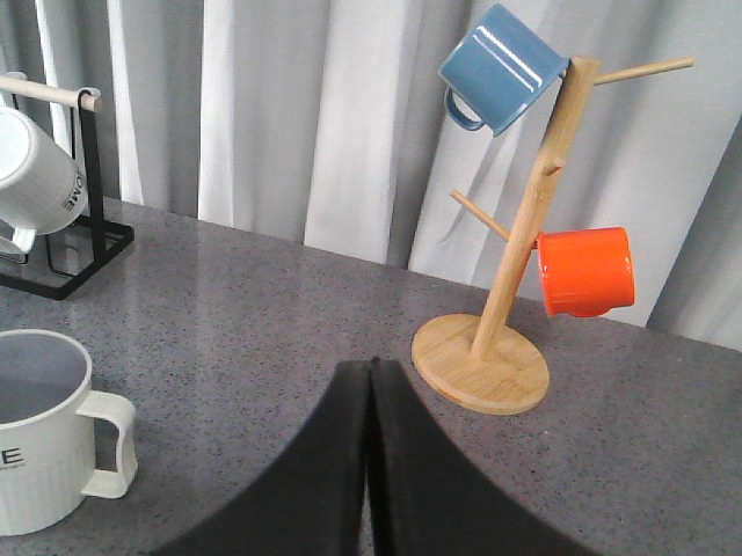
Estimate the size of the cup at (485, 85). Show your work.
Physical size ≈ 9.1 cm
Edges: (454, 121), (532, 33)
Size in the image = sqrt((532 - 454)^2 + (121 - 33)^2) = 118 px
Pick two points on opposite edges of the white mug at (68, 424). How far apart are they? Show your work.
Physical size ≈ 11.0 cm
Edges: (68, 337), (68, 513)
Size in the image = 513 - 337 = 176 px
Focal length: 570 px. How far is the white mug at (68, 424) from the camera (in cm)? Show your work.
Distance = focal length * physical size / size in the image = 570 * 11.0 / 176 = 35.6 cm
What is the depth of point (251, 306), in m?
0.577
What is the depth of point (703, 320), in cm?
65.1
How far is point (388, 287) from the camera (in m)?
0.647
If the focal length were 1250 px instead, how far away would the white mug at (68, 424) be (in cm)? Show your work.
Distance = focal length * physical size / size in the image = 1250 * 11.0 / 176 = 78.1 cm
